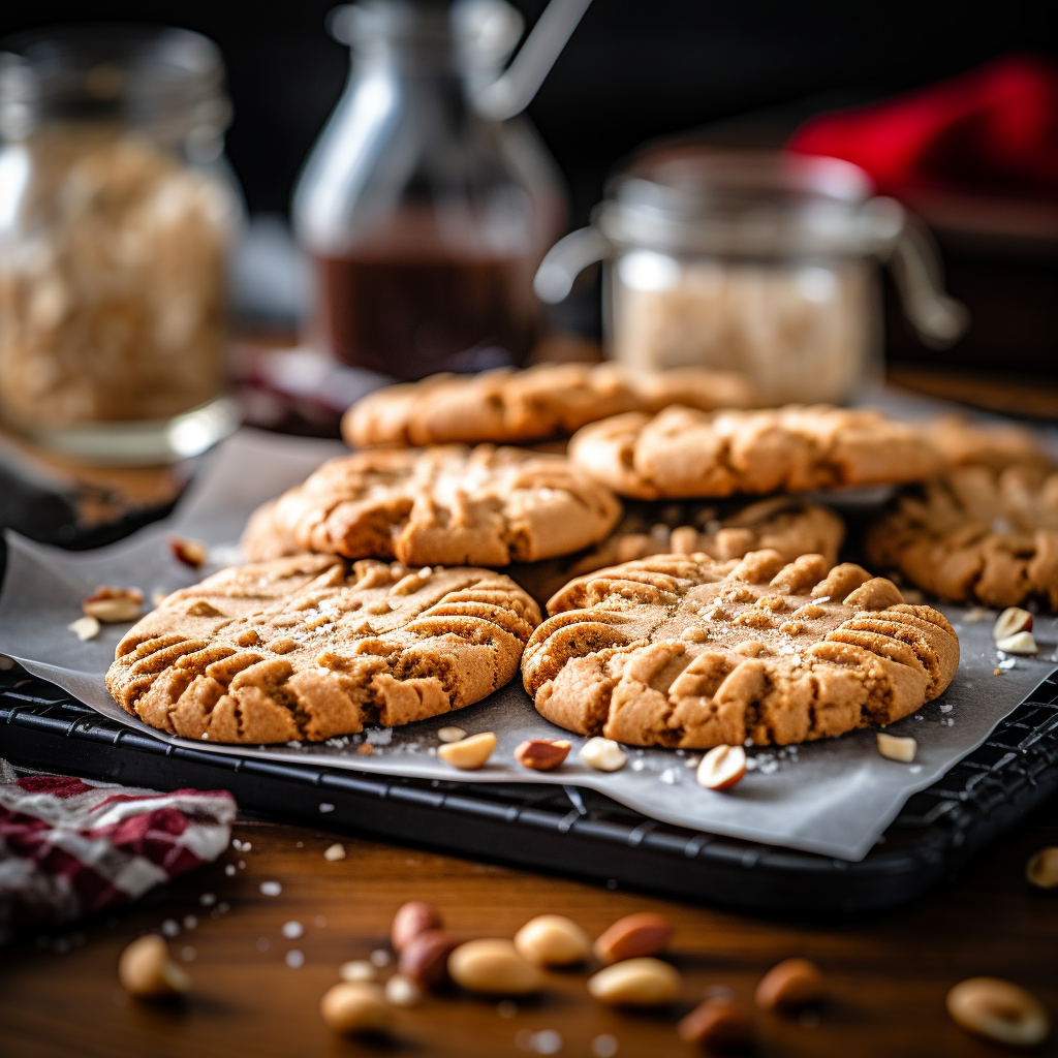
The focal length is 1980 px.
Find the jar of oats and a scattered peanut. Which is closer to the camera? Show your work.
Jar of oats: pixel (754, 268), depth ≈ 52.5 cm
Scattered peanut: pixel (999, 1012), depth ≈ 28.3 cm
Depths: 28.3 < 52.5
Closer: scattered peanut
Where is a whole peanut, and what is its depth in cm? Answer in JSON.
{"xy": [635, 983], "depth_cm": 28.8}
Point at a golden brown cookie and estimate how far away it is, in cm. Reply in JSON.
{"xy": [735, 653], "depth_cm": 34.6}
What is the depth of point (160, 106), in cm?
51.4
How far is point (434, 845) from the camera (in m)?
0.328
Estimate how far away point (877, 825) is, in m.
0.311
